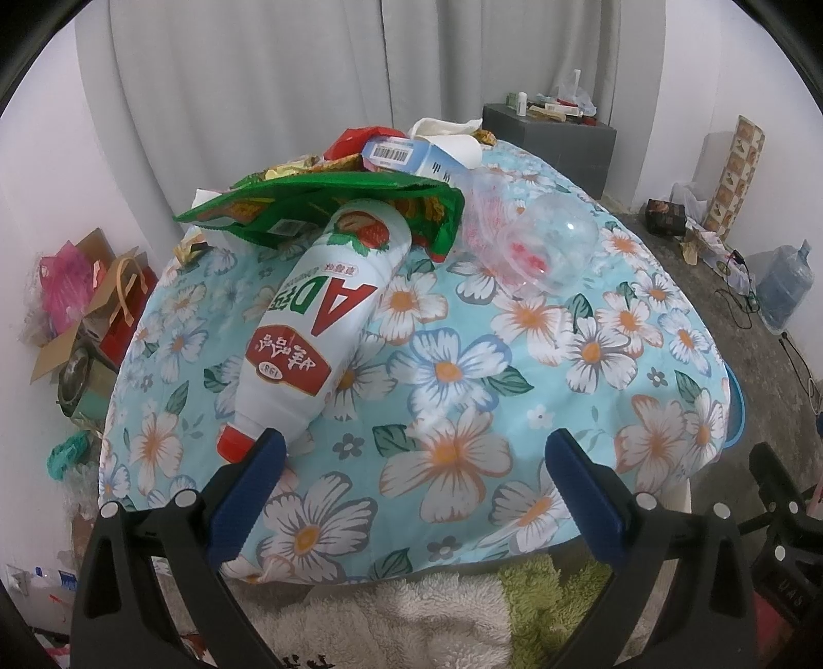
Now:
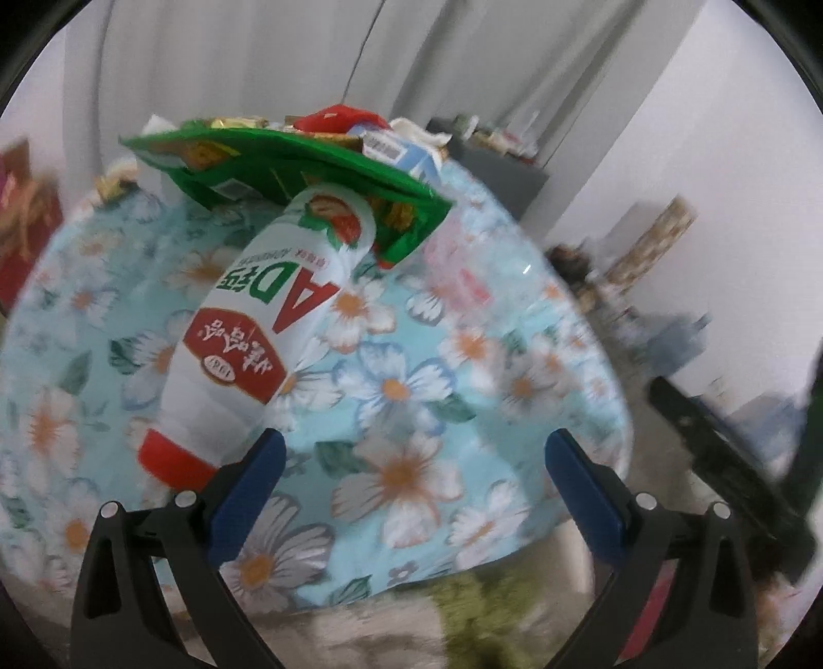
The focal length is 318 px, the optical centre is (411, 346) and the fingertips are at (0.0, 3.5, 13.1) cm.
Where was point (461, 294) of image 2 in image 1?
[514, 269]
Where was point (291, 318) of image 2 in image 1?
[328, 322]
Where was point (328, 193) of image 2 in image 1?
[352, 209]
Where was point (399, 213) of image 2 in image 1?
[432, 206]
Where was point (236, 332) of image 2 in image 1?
[280, 341]
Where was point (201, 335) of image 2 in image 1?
[257, 348]
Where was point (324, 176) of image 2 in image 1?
[351, 195]
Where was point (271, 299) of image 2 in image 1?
[306, 310]
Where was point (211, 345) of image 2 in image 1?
[263, 354]
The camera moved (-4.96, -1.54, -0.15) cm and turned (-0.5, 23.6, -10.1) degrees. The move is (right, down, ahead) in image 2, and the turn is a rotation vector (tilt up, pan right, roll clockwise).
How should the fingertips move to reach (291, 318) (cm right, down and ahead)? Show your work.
Same point in image 1: (328, 322)
Lens distortion: small
With the camera's turn undone = (328, 322) rotated by (0.5, -23.6, 10.1) degrees = (169, 283)
Parallax in x = 169 - 291 = -122 px
Pixels from centre = 169 - 411 = -242 px
Depth = (focal length × move right - pixels from centre × move ahead) / parallax = (318 × (-4.96) - (-242) × (-0.15)) / (-122) = (-1577.28 - 36.3) / (-122) = -1613.58 / (-122) = 13.2 cm
Right of the camera ≈ -5.3 cm
Down from the camera ≈ -1.2 cm
Offset = (right, down, depth) - fingertips = (-5.3, -1.2, 13.2) - (0.0, 3.5, 13.1) = (-5.3, -4.7, 0.1) cm
Is that point where the fingertips would close? no
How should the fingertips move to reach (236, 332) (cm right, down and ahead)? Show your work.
Same point in image 1: (280, 341)
Lens distortion: noticeable, but triangulation still works here
With the camera's turn undone = (280, 341) rotated by (0.5, -23.6, 10.1) degrees = (87, 291)
Parallax in x = 87 - 236 = -149 px
Pixels from centre = 87 - 411 = -324 px
Depth = (focal length × move right - pixels from centre × move ahead) / parallax = (318 × (-4.96) - (-324) × (-0.15)) / (-149) = (-1577.28 - 48.6) / (-149) = -1625.88 / (-149) = 10.9 cm
Right of the camera ≈ -6.7 cm
Down from the camera ≈ -0.5 cm
Offset = (right, down, depth) - fingertips = (-6.7, -0.5, 10.9) - (0.0, 3.5, 13.1) = (-6.7, -4.0, -2.2) cm
Is that point where the fingertips would close? no
